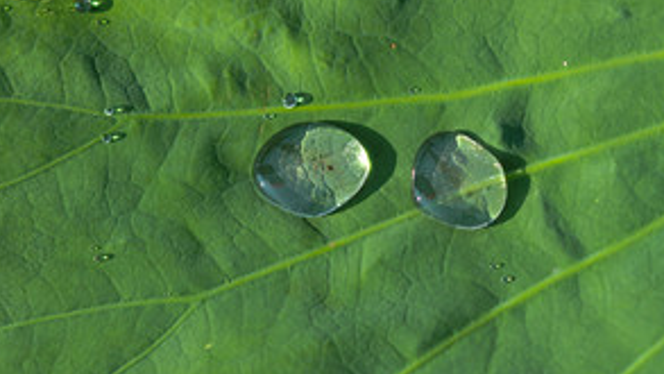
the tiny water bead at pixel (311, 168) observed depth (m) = 0.169
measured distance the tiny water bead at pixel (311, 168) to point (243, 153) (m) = 0.009
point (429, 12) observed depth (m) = 0.172
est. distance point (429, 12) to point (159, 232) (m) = 0.045
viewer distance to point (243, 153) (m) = 0.171
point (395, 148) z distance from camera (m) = 0.170
